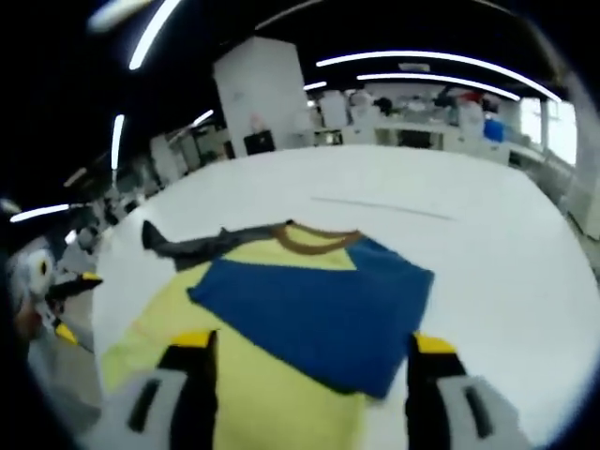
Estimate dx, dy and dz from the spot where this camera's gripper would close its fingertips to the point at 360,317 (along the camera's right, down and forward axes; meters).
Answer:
(0.038, 0.016, 0.047)

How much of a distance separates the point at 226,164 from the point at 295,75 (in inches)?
99.31

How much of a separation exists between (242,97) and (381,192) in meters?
2.99

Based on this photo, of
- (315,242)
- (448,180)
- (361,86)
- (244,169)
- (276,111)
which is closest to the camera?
(315,242)

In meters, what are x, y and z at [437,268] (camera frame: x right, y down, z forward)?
(0.161, 0.032, 0.208)

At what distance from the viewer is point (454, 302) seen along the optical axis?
16.4 cm

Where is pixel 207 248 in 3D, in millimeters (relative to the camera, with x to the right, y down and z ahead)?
(-184, 11, 327)

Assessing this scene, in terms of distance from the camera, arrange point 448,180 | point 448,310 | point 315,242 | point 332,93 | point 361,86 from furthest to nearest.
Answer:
point 361,86
point 332,93
point 448,180
point 315,242
point 448,310

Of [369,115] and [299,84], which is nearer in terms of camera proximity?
[369,115]

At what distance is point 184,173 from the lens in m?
4.38

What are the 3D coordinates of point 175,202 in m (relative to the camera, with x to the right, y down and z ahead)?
(-0.614, -0.184, 0.749)

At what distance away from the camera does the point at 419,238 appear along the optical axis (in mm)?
259

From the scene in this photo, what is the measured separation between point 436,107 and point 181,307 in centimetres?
641.3

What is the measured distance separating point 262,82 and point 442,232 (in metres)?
3.13

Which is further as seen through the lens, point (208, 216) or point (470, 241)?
point (208, 216)

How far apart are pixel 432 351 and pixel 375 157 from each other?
70.3 cm

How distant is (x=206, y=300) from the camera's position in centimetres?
23.4

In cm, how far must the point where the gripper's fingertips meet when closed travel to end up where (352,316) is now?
6.1

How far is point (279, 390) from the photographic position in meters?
0.13

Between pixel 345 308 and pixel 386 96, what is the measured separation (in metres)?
6.76

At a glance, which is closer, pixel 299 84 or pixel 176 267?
pixel 176 267

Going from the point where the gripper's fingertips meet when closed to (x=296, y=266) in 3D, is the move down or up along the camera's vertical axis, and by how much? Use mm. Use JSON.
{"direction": "up", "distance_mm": 24}

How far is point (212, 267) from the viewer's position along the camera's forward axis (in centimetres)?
28.8

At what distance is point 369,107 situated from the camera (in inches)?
70.69

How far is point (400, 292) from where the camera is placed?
0.610ft

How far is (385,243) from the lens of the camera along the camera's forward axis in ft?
0.88

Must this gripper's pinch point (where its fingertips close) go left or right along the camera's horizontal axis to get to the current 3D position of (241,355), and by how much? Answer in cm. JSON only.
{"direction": "left", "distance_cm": 7.9}
